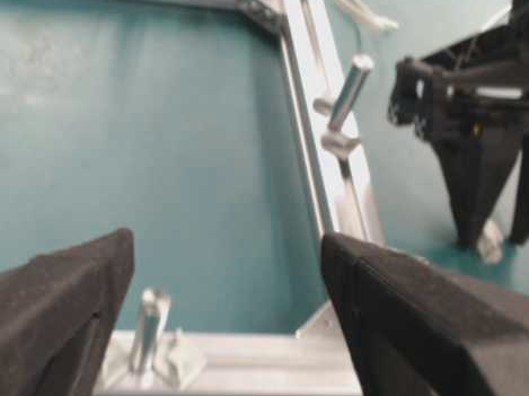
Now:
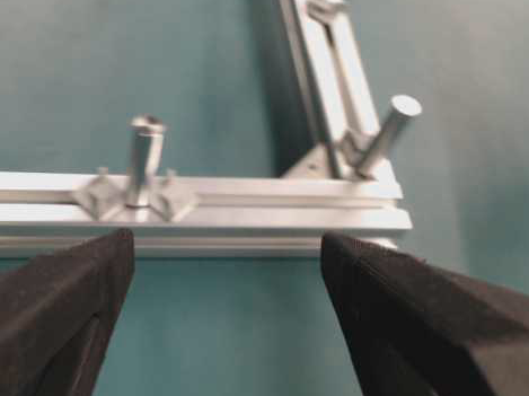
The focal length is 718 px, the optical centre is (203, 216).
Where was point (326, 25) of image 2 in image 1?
[342, 160]
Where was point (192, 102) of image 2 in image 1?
[202, 237]
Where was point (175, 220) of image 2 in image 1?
[182, 388]
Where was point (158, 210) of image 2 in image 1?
[165, 376]
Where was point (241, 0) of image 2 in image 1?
[256, 124]
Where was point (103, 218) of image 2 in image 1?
[106, 383]
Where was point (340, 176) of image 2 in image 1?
hidden
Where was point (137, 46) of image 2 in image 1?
[147, 175]
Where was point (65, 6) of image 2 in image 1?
[76, 131]
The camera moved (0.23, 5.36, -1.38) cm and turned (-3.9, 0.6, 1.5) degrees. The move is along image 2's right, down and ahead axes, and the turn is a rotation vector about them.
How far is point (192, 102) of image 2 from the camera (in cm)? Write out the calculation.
In image 1: (202, 237)
Lens distortion: small
Without the rotation = (202, 237) rotated by (3.9, -0.6, -1.5) degrees = (194, 188)
Disparity in y = 188 - 102 = 86 px
Pixels from centre = 188 - 216 = -28 px
Depth = (focal length · move down - pixels from centre · move ahead) / disparity = (718 · 5.36 - (-28) · (-1.38)) / 86 = (3848.48 - 38.64) / 86 = 3809.84 / 86 = 44.3 cm
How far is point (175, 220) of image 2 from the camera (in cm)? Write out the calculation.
In image 1: (182, 388)
Lens distortion: small
Without the rotation = (182, 388) rotated by (3.9, -0.6, -1.5) degrees = (179, 338)
Disparity in y = 338 - 220 = 118 px
Pixels from centre = 338 - 216 = 122 px
Depth = (focal length · move down - pixels from centre · move ahead) / disparity = (718 · 5.36 - 122 · (-1.38)) / 118 = (3848.48 - (-168.36)) / 118 = 4016.84 / 118 = 34.0 cm
